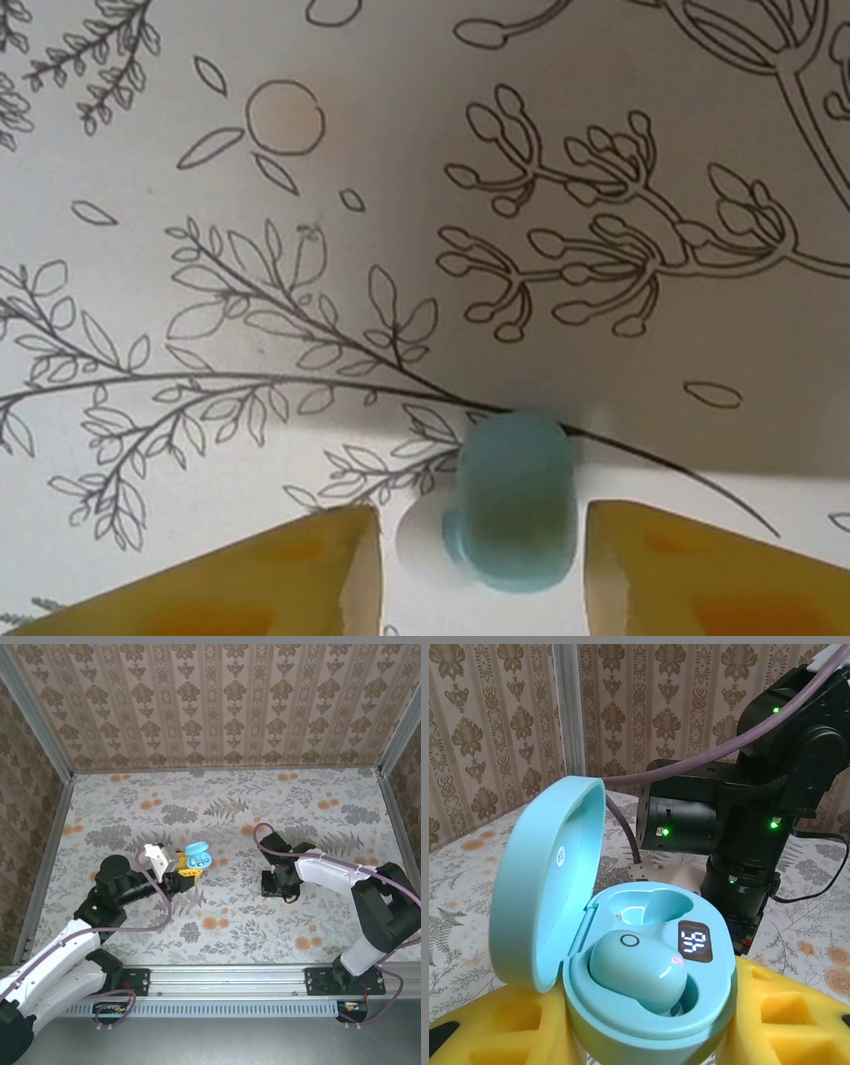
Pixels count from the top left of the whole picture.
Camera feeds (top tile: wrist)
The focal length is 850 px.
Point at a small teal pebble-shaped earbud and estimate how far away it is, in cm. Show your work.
Position in the image: (514, 498)
Opposite edges: (510, 412), (510, 591)
Size in the image = 591 - 412 = 179 px
True size ~ 2.0 cm
Depth = focal length * true size / size in the image = 850 * 2.0 / 179 = 9.5 cm
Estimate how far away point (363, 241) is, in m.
0.099
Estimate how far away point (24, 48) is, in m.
0.096
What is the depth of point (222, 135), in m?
0.096
